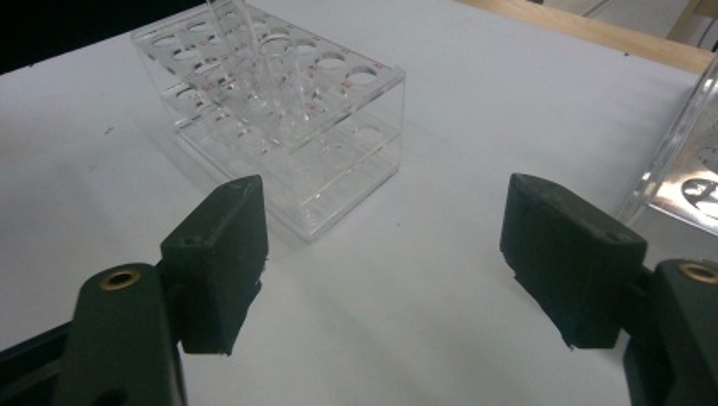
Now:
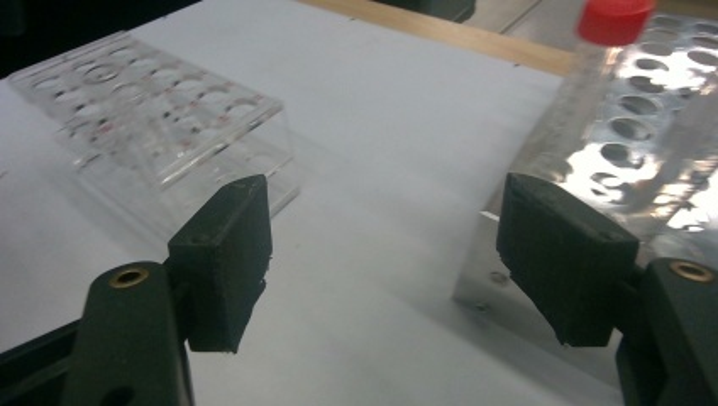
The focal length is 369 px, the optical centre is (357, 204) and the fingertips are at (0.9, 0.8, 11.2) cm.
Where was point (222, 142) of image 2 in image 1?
[344, 111]
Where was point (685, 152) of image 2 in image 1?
out of view
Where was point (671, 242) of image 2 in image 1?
out of view
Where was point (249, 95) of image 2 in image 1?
[369, 63]
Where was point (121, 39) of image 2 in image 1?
[230, 2]
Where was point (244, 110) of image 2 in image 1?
[366, 79]
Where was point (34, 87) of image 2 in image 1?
[153, 44]
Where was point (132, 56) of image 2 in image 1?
[243, 19]
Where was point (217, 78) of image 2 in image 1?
[332, 44]
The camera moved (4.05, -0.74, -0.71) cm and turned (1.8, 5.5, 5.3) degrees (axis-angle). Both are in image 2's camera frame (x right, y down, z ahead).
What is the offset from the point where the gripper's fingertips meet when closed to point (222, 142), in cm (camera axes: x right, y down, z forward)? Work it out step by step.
In image 1: (344, 111)
Lens distortion: small
With the camera's turn undone = (344, 111) rotated by (-1.8, -5.5, -5.3) degrees = (301, 126)
Parallax in x = 301 − 222 = 79 px
Pixels from centre = 301 − 357 = -56 px
Depth = (focal length × move right − pixels from centre × move ahead) / parallax = (369 × 4.05 − (-56) × (-0.71)) / 79 = (1494.45 − 39.76) / 79 = 1454.69 / 79 = 18.4 cm
Right of the camera = (x − centre x) × depth / focal length = (222 − 357) × 18.4 / 369 = -6.7 cm
Down from the camera = (y − centre y) × depth / focal length = (142 − 204) × 18.4 / 369 = -3.1 cm
From the fingertips = (right, down, depth) − fingertips = (-6.7, -3.1, 18.4) − (0.9, 0.8, 11.2) = (-7.6, -3.9, 7.2) cm
Between the fingers? no
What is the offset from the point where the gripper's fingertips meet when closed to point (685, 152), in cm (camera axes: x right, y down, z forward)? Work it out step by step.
In image 1: out of view, so can't triangulate
Estimated depth ≈ 16.3 cm
Right of the camera ≈ 14.7 cm
Down from the camera ≈ -2.3 cm
From the fingertips = (right, down, depth) − fingertips = (14.7, -2.3, 16.3) − (0.9, 0.8, 11.2) = (13.8, -3.1, 5.1) cm
Between the fingers? no
